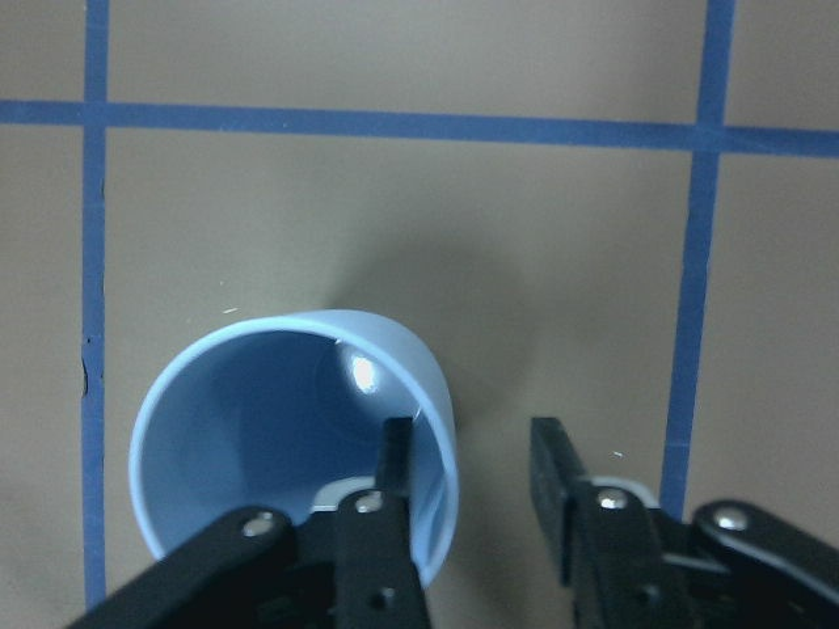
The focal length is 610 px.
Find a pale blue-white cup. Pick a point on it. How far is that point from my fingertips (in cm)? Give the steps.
Where the fingertips would meet: at (474, 461), depth ≈ 15.9 cm
Pale blue-white cup: at (266, 413), depth ≈ 21.1 cm
Forward = object depth − fingertip depth = 21.1 − 15.9 = 5.2 cm
Right of the fingertips ≈ -6.8 cm
Down from the fingertips ≈ -0.4 cm
Distance = √(forward² + right² + down²) = √(5.2² + (-6.8)² + (-0.4)²) = 8.6 cm
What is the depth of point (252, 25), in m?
0.232
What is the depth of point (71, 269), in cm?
25.0
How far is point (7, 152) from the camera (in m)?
0.247
